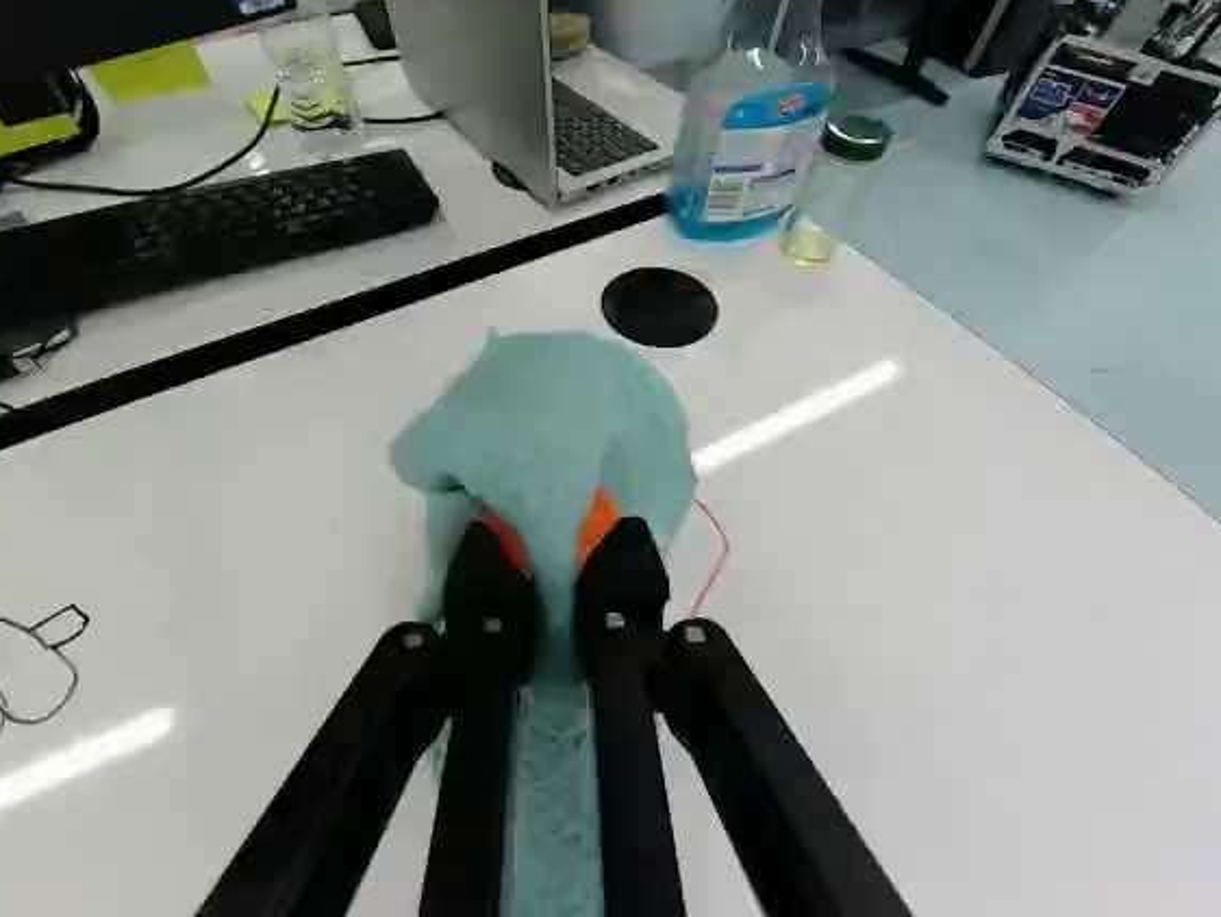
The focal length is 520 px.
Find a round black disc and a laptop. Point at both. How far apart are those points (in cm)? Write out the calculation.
Round black disc: at (652, 307), depth ≈ 40.7 cm
Laptop: at (574, 124), depth ≈ 52.9 cm
Difference across the image ≈ 21.8 cm
Depth difference = 52.9 − 40.7 = 12.2 cm
Straight-line distance = √(difference across the image² + depth difference²) = √(21.8² + 12.2²) = 25.0 cm
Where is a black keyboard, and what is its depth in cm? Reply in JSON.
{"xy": [16, 274], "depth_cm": 38.7}
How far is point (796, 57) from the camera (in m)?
0.354
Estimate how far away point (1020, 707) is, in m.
0.244
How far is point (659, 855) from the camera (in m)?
0.081
